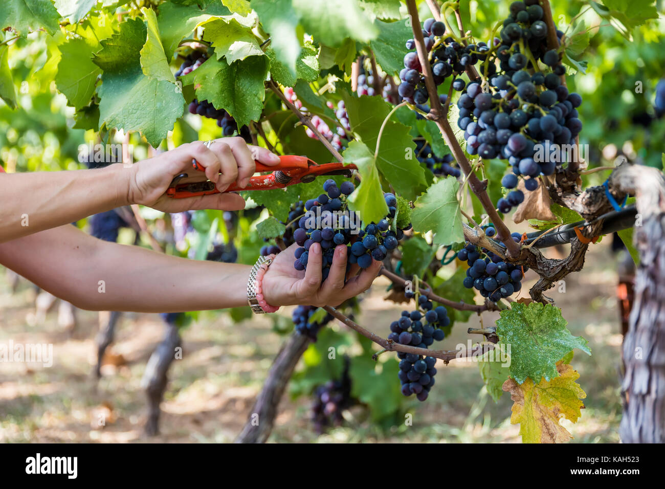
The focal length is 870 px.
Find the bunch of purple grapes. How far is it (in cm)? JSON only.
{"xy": [344, 229], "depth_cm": 87.8}
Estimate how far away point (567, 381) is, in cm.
92.6
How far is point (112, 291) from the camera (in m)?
1.065
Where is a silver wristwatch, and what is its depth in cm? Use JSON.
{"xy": [253, 285], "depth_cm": 98.6}
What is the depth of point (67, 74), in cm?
102.8
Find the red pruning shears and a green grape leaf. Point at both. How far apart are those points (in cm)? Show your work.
Red pruning shears: at (263, 182), depth ≈ 91.9 cm
Green grape leaf: at (135, 88), depth ≈ 93.8 cm
Gap in the image plane ≈ 17.4 cm
Depth gap = 93.8 - 91.9 = 1.9 cm
Total distance = √(gap in the image plane² + depth gap²) = √(17.4² + 1.9²) = 17.5 cm
